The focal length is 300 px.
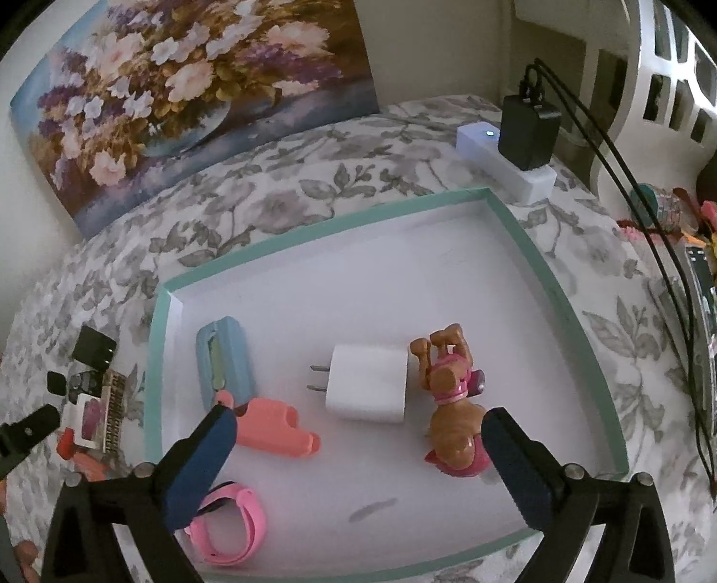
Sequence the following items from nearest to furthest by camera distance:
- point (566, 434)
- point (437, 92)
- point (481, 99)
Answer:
point (566, 434) < point (481, 99) < point (437, 92)

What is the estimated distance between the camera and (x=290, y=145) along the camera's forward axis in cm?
35.7

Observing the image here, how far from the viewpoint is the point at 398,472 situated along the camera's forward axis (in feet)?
0.461

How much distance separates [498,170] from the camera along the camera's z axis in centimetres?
24.8

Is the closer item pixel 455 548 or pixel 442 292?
pixel 455 548

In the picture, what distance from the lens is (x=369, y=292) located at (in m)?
0.207

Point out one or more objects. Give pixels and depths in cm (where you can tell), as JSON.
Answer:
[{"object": "white power strip", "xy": [504, 163], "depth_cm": 23.6}, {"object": "blue case", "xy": [225, 362], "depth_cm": 17.7}, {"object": "black adapter", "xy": [528, 131], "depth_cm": 19.1}, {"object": "toy dog", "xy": [451, 415], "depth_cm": 12.4}, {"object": "pink watch band", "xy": [231, 525]}, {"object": "flower painting", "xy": [184, 78]}]

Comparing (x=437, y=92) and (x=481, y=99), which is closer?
(x=481, y=99)

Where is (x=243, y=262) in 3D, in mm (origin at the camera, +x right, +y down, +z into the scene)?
(-92, -25, 224)

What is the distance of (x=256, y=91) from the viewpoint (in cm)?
32.1

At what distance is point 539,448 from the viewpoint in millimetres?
68

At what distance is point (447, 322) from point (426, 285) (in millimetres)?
32

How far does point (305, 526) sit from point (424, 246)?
21.0cm

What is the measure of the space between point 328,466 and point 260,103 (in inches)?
16.82

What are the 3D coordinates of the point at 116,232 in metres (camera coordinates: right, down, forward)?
(-0.403, -0.112, 0.363)

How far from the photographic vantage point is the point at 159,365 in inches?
7.30

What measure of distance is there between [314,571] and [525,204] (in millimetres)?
332

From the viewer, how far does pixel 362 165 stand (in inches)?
11.76
